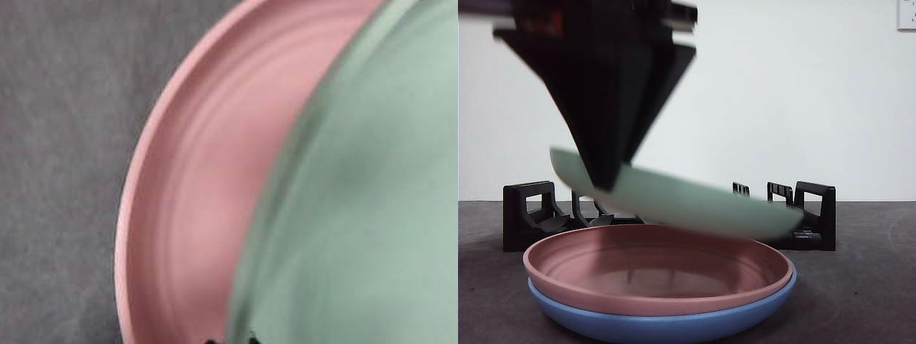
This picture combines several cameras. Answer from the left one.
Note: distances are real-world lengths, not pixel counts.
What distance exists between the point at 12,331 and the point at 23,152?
0.199 ft

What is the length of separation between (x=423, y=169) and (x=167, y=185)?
0.096m

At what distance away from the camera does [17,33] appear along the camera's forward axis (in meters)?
0.200

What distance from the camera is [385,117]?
0.428ft

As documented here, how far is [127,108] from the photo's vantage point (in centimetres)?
21.0

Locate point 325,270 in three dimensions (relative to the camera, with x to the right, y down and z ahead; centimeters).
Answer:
(2.3, 2.4, 14.0)

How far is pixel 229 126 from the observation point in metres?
0.218

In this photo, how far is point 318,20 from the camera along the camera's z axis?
8.97 inches

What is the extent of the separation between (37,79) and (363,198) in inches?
4.74

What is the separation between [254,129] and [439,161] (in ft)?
0.291

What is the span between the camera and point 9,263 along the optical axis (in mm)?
197

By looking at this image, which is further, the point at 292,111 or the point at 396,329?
the point at 292,111

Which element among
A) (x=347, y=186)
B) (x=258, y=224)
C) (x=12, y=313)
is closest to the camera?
(x=258, y=224)

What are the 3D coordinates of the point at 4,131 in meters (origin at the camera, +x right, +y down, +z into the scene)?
(-0.074, -0.013, 0.197)

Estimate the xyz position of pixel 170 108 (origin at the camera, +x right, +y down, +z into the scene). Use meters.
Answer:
(-0.020, -0.022, 0.206)

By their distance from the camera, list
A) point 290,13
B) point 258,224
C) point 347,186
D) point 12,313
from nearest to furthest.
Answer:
1. point 258,224
2. point 347,186
3. point 12,313
4. point 290,13

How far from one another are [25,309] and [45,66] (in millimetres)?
83

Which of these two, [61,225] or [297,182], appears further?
[61,225]

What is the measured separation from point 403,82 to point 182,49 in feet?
0.346

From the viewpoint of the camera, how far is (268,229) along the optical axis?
107mm

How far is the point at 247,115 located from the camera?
8.67 inches

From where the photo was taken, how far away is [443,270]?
0.153 meters
